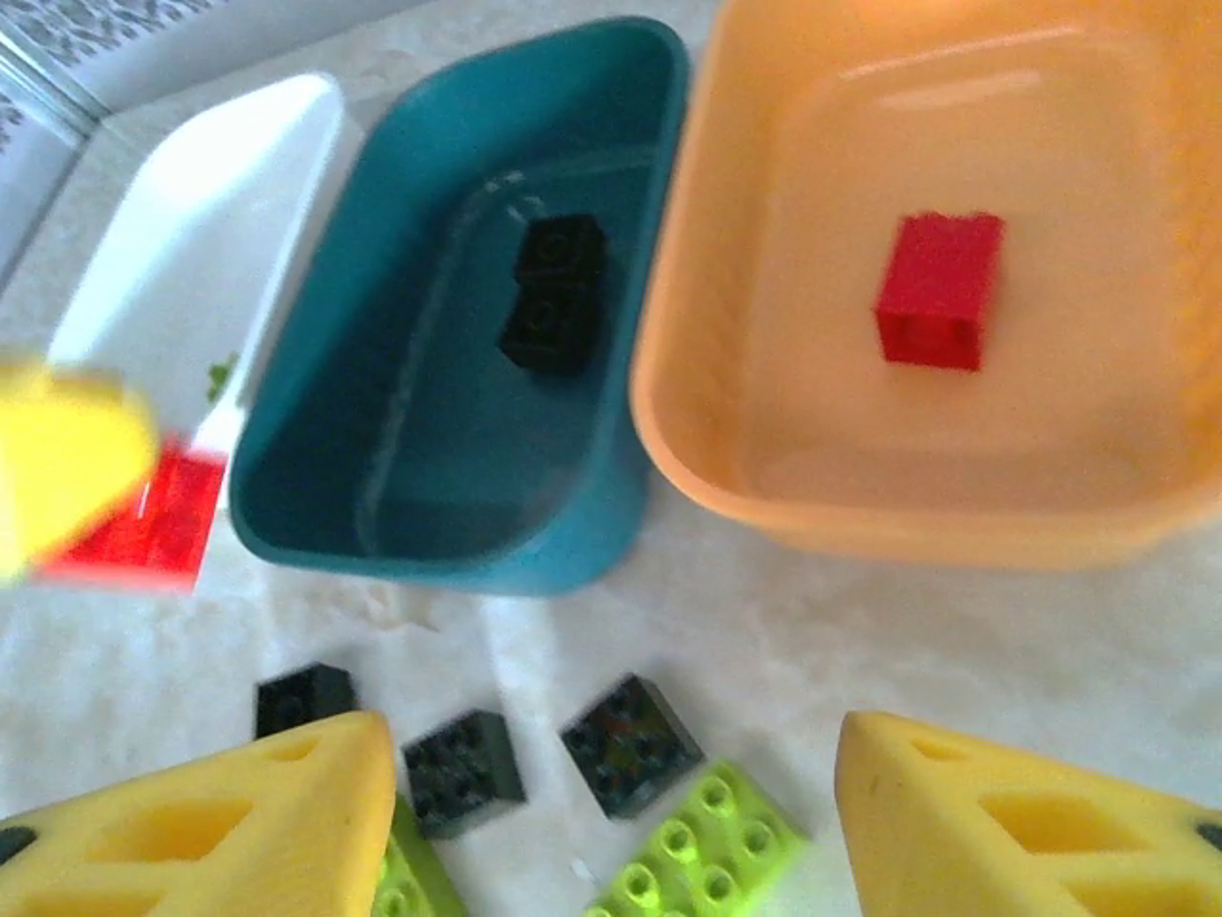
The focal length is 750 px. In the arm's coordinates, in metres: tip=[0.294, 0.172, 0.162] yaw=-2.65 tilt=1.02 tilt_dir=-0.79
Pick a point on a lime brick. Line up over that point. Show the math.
Lime brick: pixel (716, 870)
Going straight down, the gripper lands at: (835, 820)
Offset right in the picture ≈ -0.029 m
Offset up in the picture ≈ -0.013 m
Picture right, in the arm's axes = (cos(yaw), sin(yaw)) = (cos(-2.65), sin(-2.65)) = (-0.882, -0.472)
Picture up, in the arm's axes = (-sin(yaw), cos(yaw)) = (0.472, -0.882)
Move = offset right × picture right + offset up × picture up = -0.029 × (-0.882, -0.472) + (-0.013) × (0.472, -0.882) = (0.019, 0.025) m
Target = tip + move = (0.294, 0.172) + (0.019, 0.025) = (0.313, 0.197) m
Length of the move = √(0.019² + 0.025²) = 0.031 m
Lined up before moving (within 0.02 m)? 0.031 ≥ 0.02, so no
